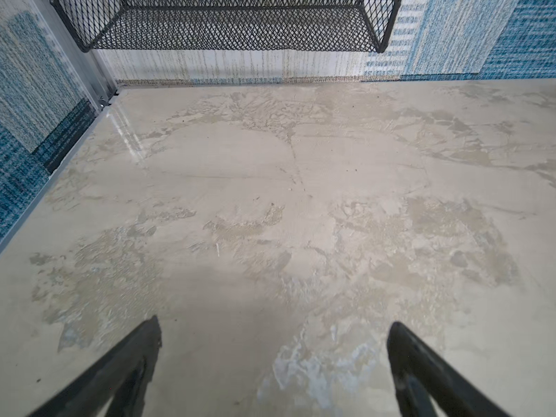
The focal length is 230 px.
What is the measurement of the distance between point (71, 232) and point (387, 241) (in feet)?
0.910

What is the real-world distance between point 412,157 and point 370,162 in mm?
49

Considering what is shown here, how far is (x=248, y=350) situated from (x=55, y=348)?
0.129 metres

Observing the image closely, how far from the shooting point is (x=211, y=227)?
0.209 meters

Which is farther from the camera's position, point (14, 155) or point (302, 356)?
point (14, 155)

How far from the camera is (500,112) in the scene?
31.3 centimetres

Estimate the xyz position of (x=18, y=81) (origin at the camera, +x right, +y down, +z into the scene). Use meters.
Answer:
(-0.314, -0.144, 0.270)

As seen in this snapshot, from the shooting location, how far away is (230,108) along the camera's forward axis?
32.1cm

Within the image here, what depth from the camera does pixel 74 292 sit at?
176 millimetres

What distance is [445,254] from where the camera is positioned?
194 mm

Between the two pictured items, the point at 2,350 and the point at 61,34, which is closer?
the point at 2,350

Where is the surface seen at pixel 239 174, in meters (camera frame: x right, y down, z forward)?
(-0.042, -0.034, 0.247)

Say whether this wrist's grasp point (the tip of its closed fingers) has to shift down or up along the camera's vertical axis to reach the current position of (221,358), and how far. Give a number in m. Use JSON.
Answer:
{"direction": "down", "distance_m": 0.042}

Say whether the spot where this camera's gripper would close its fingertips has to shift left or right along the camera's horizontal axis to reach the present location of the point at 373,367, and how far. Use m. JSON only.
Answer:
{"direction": "right", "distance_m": 0.062}

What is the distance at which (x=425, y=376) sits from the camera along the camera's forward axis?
0.260ft

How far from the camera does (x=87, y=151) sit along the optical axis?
0.269m

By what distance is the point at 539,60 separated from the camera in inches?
15.28

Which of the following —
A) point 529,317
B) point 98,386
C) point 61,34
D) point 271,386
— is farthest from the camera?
point 61,34

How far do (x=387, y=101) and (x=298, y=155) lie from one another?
0.560 ft

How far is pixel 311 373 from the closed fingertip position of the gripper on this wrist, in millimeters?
74

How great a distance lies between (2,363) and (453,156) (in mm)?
417

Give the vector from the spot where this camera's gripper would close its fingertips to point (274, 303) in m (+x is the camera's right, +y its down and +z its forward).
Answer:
(0.000, 0.016, 0.076)

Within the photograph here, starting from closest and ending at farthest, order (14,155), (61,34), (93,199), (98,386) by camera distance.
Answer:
(98,386) → (93,199) → (14,155) → (61,34)

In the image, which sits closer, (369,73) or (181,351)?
(181,351)

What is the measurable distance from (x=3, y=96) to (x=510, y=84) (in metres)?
0.672

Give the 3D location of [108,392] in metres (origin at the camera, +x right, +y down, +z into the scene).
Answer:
(-0.046, 0.047, 0.064)

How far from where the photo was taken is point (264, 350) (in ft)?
0.509
